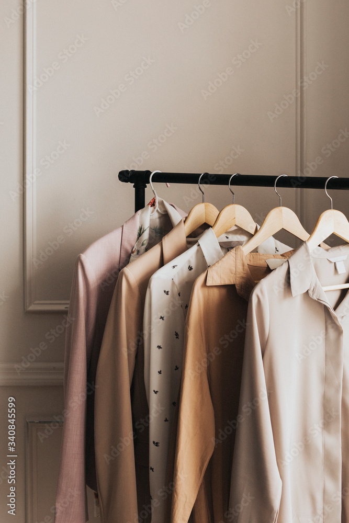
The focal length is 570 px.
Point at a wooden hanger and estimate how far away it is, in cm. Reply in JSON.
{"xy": [277, 225], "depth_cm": 135.5}
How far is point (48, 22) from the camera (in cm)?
181.4
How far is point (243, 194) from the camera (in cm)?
189.1
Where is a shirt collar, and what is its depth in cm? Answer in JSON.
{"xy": [238, 270], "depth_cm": 122.6}
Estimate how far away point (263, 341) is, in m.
1.171
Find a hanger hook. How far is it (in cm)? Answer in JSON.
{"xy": [154, 191], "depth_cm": 143.9}
